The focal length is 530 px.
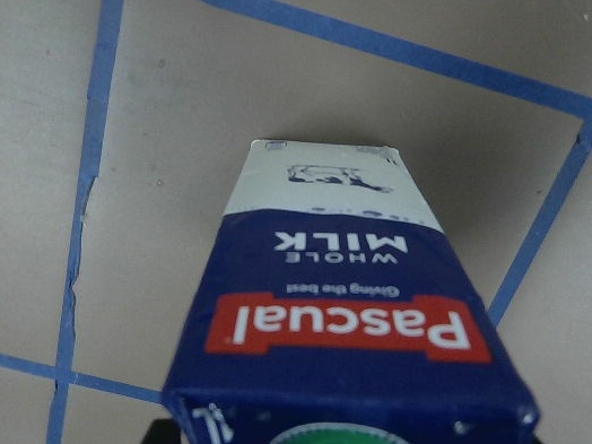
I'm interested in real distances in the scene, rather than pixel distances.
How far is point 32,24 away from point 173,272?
140 mm

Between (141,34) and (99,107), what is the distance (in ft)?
0.137

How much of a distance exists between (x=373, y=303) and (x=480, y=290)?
19.5cm

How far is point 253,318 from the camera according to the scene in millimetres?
114

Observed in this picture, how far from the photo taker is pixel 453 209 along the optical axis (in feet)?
0.903

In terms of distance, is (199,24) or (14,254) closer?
(199,24)

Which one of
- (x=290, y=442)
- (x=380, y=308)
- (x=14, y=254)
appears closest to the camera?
(x=290, y=442)

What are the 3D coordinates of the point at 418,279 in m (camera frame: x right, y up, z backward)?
(0.030, -0.014, -0.129)

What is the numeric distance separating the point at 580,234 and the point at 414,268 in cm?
18.9

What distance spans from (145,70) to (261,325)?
0.594 ft

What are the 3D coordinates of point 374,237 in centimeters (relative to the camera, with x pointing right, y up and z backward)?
(2.2, -0.5, -15.0)

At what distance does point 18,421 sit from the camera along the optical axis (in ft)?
1.113

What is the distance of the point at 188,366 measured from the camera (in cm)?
10.1

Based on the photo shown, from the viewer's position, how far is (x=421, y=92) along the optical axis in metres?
0.253

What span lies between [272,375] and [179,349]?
2.2 centimetres

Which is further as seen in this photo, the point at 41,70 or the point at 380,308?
the point at 41,70

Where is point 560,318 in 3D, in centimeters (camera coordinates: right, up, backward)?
(15.1, -5.5, -29.8)

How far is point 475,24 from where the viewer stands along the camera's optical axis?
9.48 inches

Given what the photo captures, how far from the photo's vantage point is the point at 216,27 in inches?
9.61

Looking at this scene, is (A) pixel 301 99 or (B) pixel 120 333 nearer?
(A) pixel 301 99

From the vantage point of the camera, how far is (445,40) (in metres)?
0.244

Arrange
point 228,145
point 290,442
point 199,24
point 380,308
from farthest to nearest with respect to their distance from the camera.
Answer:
1. point 228,145
2. point 199,24
3. point 380,308
4. point 290,442

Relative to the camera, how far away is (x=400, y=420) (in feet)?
0.311
